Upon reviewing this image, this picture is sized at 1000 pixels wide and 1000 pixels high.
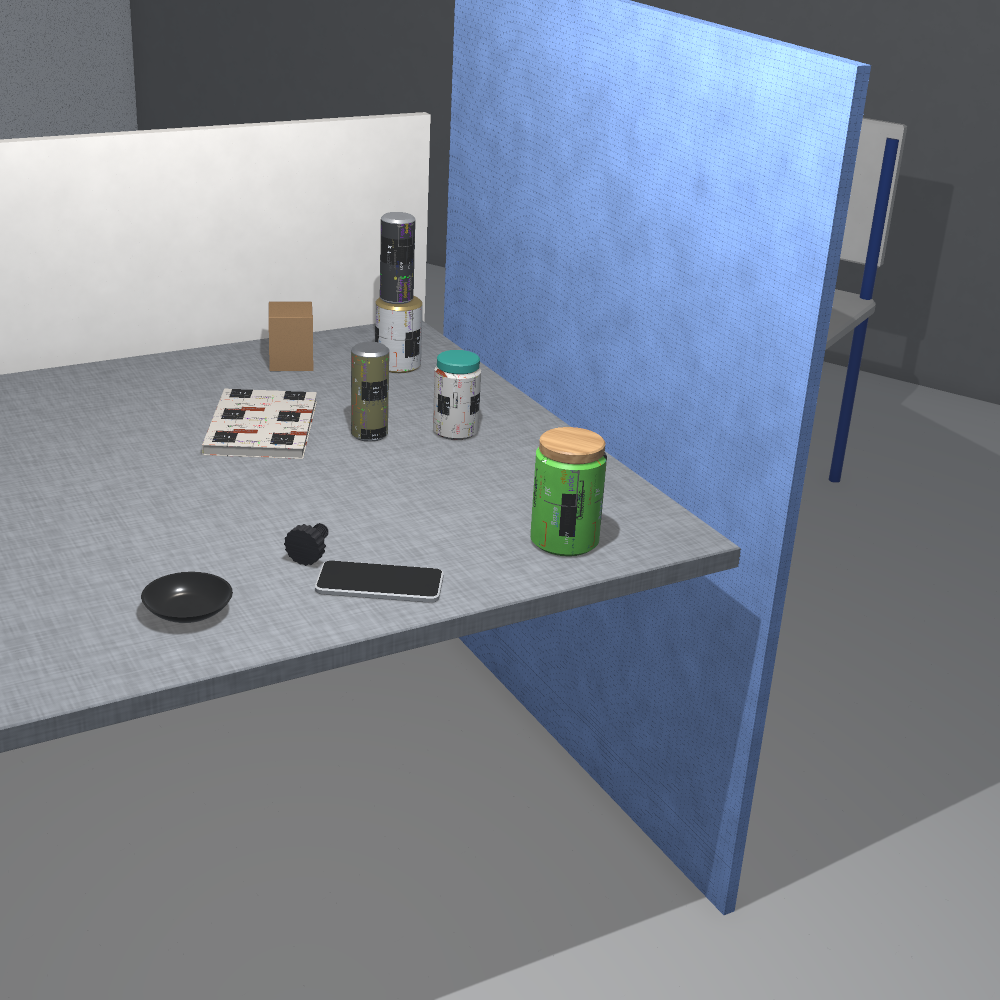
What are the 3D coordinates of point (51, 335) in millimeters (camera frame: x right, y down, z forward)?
(-687, -252, 2221)

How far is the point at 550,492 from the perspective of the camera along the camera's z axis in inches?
68.81

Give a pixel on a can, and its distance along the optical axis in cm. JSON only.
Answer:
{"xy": [397, 257], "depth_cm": 221.9}

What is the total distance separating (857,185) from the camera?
10.505 ft

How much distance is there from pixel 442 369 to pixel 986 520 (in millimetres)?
1788

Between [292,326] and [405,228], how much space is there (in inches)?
9.17

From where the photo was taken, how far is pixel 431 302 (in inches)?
177.21

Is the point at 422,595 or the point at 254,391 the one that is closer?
the point at 422,595

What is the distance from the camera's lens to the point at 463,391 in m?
2.039

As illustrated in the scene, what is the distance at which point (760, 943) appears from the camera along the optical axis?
2082mm

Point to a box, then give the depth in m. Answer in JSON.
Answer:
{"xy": [290, 336], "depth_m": 2.253}

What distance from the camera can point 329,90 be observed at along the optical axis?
4.815m

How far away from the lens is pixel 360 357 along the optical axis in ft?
6.558

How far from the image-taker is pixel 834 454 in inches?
135.99

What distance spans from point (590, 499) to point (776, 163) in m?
0.458

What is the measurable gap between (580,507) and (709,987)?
735 mm

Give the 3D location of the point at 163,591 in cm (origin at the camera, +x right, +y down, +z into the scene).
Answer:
(-38.1, 10.4, 164.1)

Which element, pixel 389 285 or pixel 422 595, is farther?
pixel 389 285

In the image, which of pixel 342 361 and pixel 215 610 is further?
pixel 342 361
